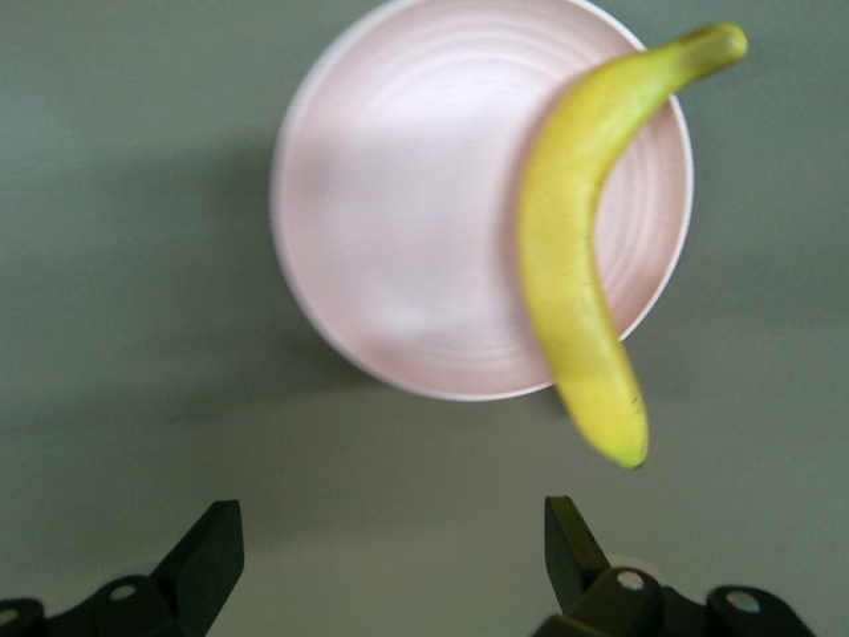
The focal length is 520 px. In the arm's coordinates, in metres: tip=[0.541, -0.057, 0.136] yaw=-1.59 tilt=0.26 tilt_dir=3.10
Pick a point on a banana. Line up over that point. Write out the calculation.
Banana: pixel (573, 254)
Where the gripper would land: (406, 343)
Error right in the picture ~ 0.080 m
Error up in the picture ~ 0.057 m
Picture right, in the arm's axes = (cos(yaw), sin(yaw)) = (cos(-1.59), sin(-1.59)) = (-0.019, -1.000)
Picture up, in the arm's axes = (-sin(yaw), cos(yaw)) = (1.000, -0.019)
Move = error right * picture right + error up * picture up = 0.080 * (-0.019, -1.000) + 0.057 * (1.000, -0.019) = (0.055, -0.081) m
Goal = tip + move = (0.541, -0.057) + (0.055, -0.081) = (0.596, -0.138) m
Distance to move = sqrt(0.055**2 + (-0.081)**2) = 0.098 m
Lined up before moving (within 0.02 m)? 0.098 >= 0.02, so no
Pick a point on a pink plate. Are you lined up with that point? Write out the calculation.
Pink plate: pixel (399, 226)
Where the gripper would land: (406, 343)
Error right in the picture ~ -0.002 m
Error up in the picture ~ 0.064 m
Picture right, in the arm's axes = (cos(yaw), sin(yaw)) = (cos(-1.59), sin(-1.59)) = (-0.019, -1.000)
Picture up, in the arm's axes = (-sin(yaw), cos(yaw)) = (1.000, -0.019)
Move = error right * picture right + error up * picture up = -0.002 * (-0.019, -1.000) + 0.064 * (1.000, -0.019) = (0.064, 0.001) m
Goal = tip + move = (0.541, -0.057) + (0.064, 0.001) = (0.605, -0.056) m
Distance to move = sqrt(0.064**2 + 0.001**2) = 0.064 m
Lined up (within 0.02 m)? 0.064 >= 0.02, so no
